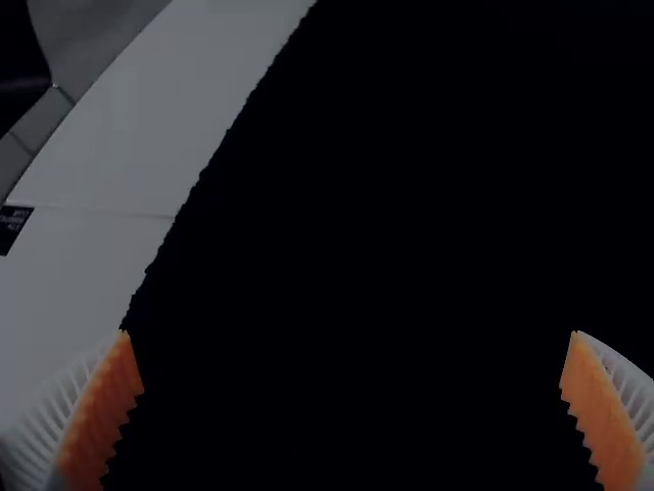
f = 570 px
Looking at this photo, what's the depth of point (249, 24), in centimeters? Close to 49.6 cm.
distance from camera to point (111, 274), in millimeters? I'd say 315 mm.
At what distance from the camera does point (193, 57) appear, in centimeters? Depth: 46.8 cm.
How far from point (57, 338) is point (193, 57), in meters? Straight line: 0.293 m.
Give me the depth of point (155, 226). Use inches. The depth is 13.2 in.
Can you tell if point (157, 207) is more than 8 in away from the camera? Yep.
